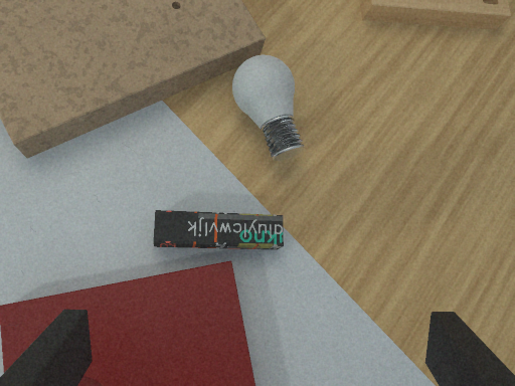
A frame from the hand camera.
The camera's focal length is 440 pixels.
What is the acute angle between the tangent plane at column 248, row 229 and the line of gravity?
Approximately 90°.

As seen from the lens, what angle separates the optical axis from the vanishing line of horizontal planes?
Approximately 72°.

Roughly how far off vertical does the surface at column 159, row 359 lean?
Approximately 90°.

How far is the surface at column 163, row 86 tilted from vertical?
Approximately 1°.

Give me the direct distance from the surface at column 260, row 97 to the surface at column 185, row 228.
Approximately 6.9 cm.

